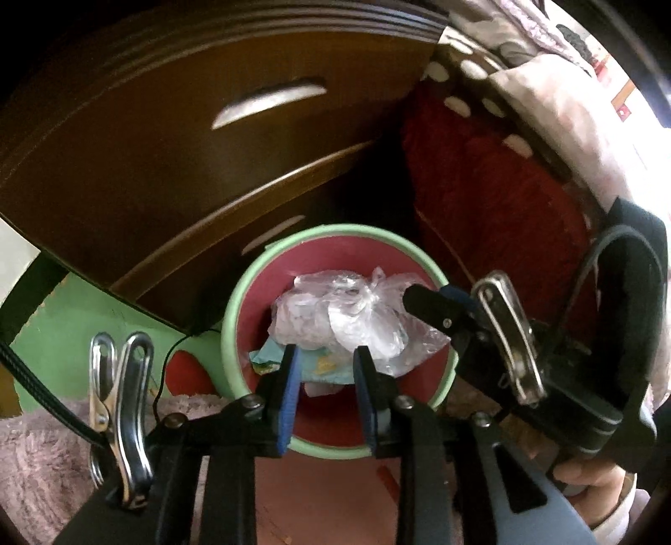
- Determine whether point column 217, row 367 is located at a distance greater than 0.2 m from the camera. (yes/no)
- Yes.
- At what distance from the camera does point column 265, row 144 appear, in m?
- Roughly 0.184 m.
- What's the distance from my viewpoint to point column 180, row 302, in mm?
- That's 299 mm.
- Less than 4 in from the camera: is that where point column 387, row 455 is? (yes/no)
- Yes.
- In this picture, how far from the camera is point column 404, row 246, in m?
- It's roughly 0.279 m from the lens.
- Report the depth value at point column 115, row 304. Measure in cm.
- 41.8 cm from the camera.
